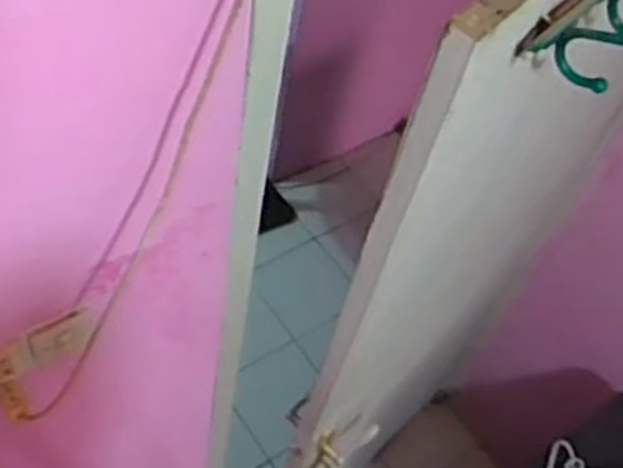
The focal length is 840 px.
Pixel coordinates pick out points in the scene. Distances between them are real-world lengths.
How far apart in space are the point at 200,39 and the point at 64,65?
0.431 feet

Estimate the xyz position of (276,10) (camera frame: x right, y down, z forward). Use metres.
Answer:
(-0.036, -0.221, 0.833)

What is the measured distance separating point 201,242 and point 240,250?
0.313ft

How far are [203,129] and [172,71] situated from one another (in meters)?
0.106

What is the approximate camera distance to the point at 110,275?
99.5 centimetres

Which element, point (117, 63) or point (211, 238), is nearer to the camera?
point (117, 63)

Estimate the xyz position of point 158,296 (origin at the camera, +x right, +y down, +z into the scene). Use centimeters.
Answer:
(-20.9, 8.5, 112.2)

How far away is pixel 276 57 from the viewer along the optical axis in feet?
2.903

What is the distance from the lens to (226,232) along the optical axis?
1.100 m

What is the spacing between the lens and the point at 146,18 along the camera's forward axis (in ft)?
2.515

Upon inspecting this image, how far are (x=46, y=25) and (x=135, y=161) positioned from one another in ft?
0.604

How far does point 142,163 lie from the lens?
884 mm

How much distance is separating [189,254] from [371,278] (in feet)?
0.821

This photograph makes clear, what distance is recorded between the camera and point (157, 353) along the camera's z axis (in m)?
1.273

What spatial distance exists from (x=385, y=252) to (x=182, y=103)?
0.913ft

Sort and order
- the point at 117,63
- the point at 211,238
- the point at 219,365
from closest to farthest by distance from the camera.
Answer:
1. the point at 117,63
2. the point at 211,238
3. the point at 219,365

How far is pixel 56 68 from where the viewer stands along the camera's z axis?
0.773 metres

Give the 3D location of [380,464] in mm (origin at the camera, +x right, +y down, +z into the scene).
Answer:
(206, 698, 2550)

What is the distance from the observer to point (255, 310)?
2768 mm

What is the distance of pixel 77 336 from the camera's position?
1.037 m

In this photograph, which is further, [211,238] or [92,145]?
[211,238]

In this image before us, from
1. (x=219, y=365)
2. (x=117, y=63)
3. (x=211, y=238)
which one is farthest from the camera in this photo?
(x=219, y=365)
